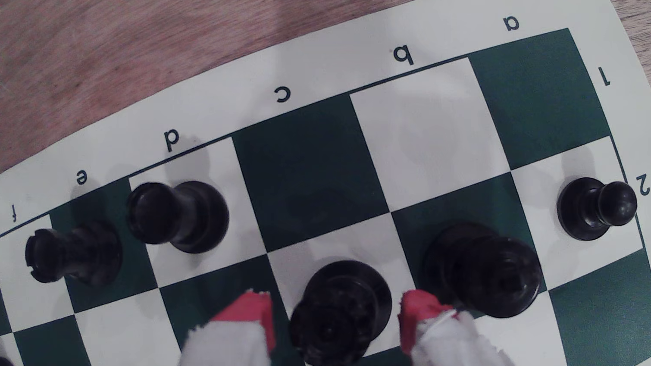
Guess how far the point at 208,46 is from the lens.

16.2 centimetres

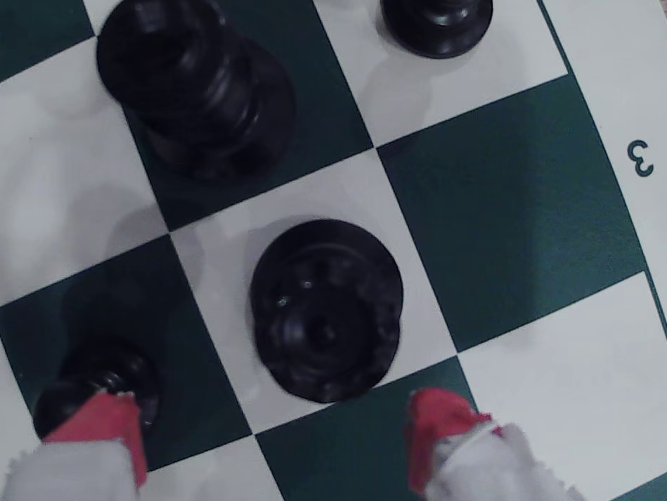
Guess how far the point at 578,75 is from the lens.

14.3 centimetres

